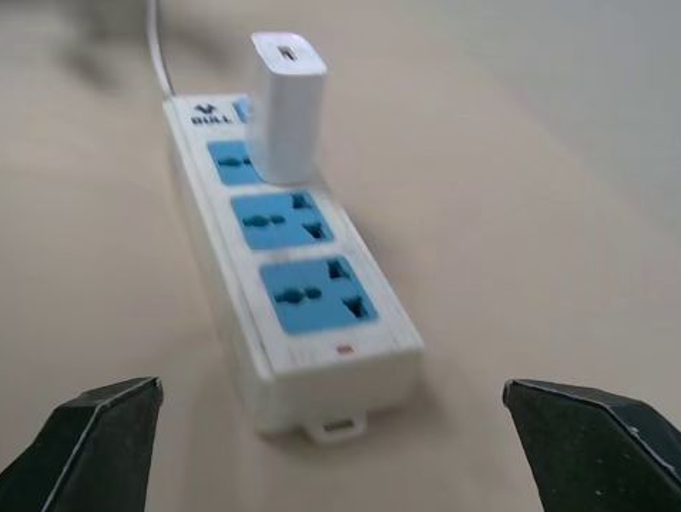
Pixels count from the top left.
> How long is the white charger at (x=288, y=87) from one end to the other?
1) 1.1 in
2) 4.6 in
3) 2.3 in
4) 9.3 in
3) 2.3 in
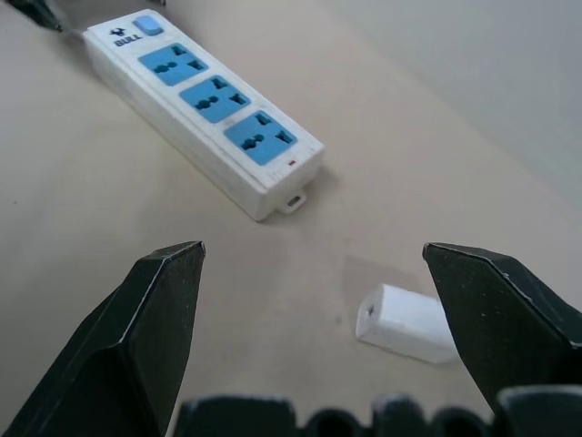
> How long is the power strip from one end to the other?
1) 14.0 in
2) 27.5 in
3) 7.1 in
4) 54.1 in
3) 7.1 in
